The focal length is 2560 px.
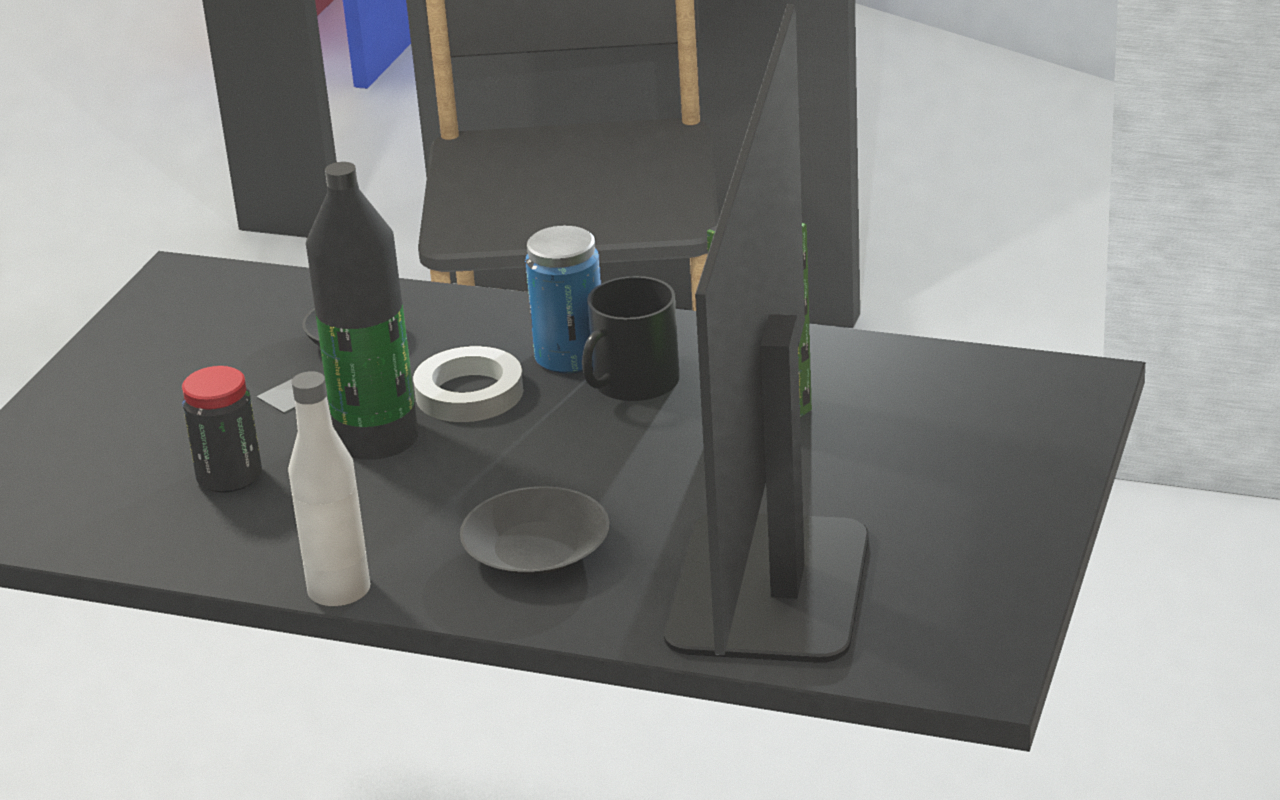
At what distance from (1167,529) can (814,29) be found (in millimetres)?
974

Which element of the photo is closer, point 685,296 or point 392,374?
point 392,374

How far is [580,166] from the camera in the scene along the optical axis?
3.907 m

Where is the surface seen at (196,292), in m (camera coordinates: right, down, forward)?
(-0.512, -0.124, 2.955)

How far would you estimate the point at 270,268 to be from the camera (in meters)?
2.994

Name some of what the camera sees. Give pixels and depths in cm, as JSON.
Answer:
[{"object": "bottle", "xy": [326, 501], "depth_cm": 235.1}]

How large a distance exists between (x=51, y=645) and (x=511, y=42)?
45.00 inches

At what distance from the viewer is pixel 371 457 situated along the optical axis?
8.614 feet

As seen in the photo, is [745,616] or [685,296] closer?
[745,616]

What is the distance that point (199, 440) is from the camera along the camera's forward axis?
8.386ft

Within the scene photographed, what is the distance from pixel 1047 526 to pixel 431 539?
596 millimetres

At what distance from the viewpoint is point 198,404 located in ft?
8.315

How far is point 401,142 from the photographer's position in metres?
5.082

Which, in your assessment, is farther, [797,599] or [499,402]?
[499,402]

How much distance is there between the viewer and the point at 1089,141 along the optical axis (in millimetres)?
4904

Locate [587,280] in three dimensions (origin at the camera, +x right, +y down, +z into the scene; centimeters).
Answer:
(-5.5, -12.6, 269.6)

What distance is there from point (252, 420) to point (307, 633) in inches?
10.39

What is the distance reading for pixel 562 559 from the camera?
244.8 centimetres
